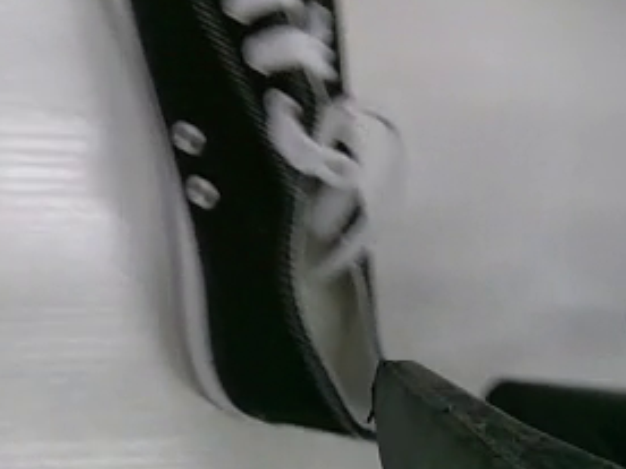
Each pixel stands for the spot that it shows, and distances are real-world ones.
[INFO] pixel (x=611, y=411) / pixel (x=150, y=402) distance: 149 millimetres
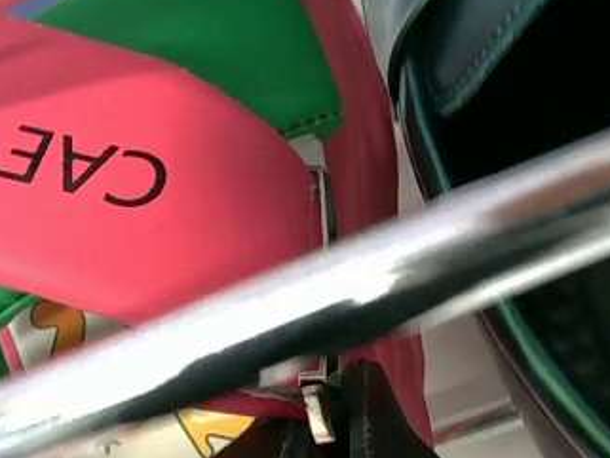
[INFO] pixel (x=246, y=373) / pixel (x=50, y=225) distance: 46 millimetres
